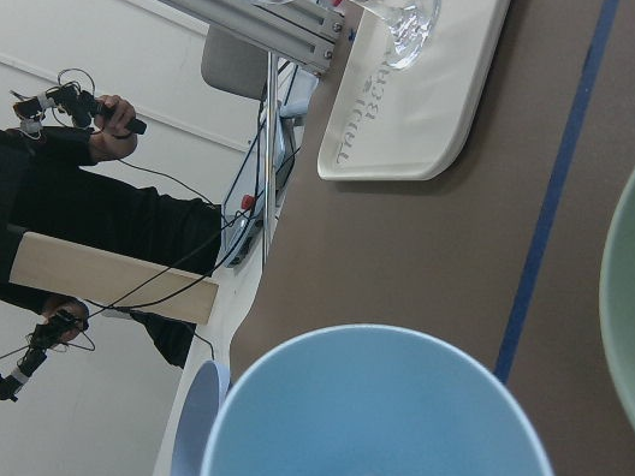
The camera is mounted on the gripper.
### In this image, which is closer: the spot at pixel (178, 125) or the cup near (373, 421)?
The cup near (373, 421)

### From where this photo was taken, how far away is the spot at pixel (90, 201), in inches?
59.3 in

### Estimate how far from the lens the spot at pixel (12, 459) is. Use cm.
223.1 cm

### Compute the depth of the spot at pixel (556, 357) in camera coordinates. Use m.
0.239 m

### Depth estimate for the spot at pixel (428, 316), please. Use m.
0.329 m

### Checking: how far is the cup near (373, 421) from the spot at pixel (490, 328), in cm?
11.6 cm

